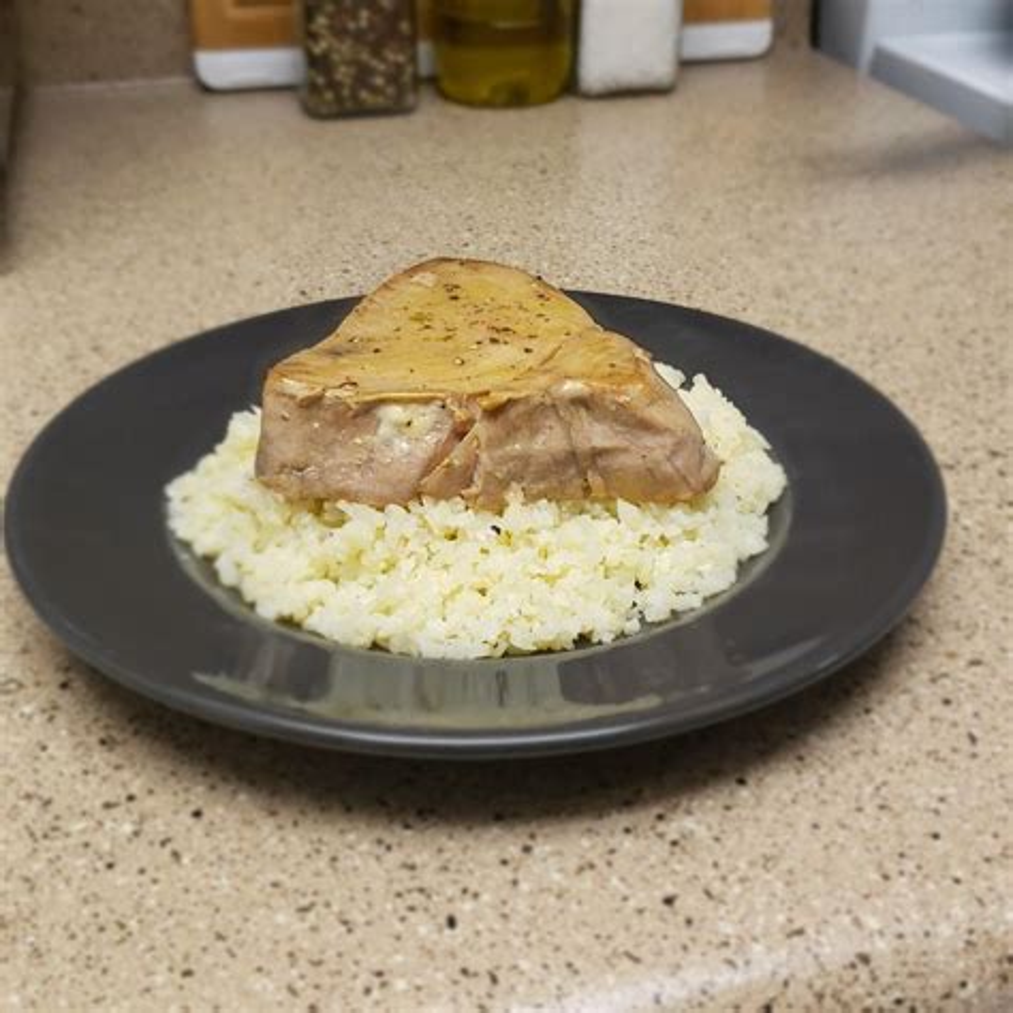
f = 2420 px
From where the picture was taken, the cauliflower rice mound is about 67 centimeters away.
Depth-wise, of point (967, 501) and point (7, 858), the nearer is point (7, 858).
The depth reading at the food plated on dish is 68 centimeters.
